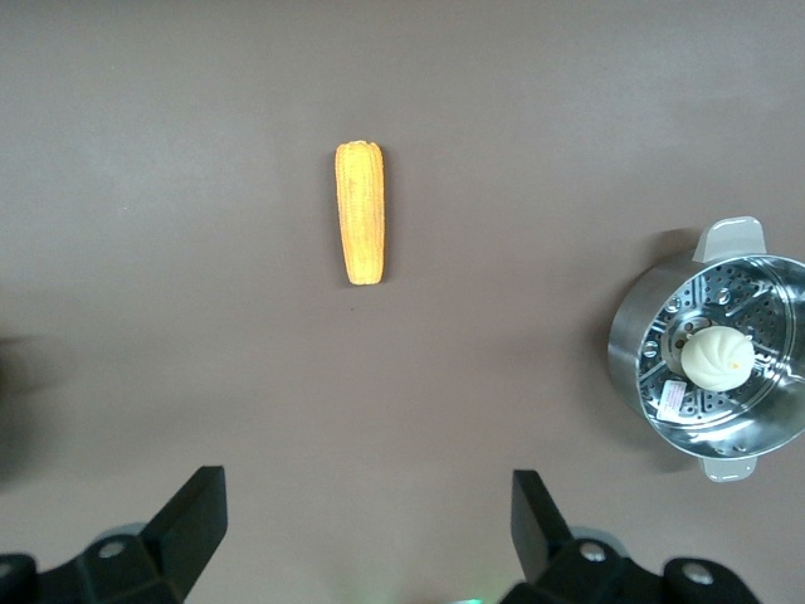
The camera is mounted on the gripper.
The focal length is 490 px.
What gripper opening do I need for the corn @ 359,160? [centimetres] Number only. 4.9
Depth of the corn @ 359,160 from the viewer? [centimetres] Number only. 50.6
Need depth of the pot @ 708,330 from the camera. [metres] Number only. 0.540
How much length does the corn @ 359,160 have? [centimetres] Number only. 15.2
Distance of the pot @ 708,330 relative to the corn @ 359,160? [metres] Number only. 0.428
